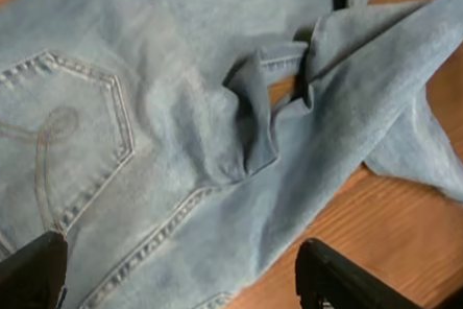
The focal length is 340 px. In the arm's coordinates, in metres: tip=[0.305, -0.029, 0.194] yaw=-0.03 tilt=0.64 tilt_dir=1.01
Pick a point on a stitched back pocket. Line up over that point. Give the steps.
Stitched back pocket: pixel (26, 140)
Spot straight below the gripper: (100, 188)
Offset right in the image ≈ -0.059 m
Offset up in the image ≈ 0.039 m
Image right, in the arm's axes = (cos(yaw), sin(yaw)) = (cos(-0.03), sin(-0.03)) = (1.000, -0.030)
Image up, in the arm's axes = (-sin(yaw), cos(yaw)) = (0.030, 1.000)
Move = offset right · image right + offset up · image up = -0.059 · (1.000, -0.030) + 0.039 · (0.030, 1.000) = (-0.058, 0.041) m
New position = tip + move = (0.305, -0.029) + (-0.058, 0.041) = (0.247, 0.012) m
Length of the move = √((-0.058)² + 0.041²) = 0.071 m
Lined up before moving (within 0.02 m)? 0.071 ≥ 0.02, so no
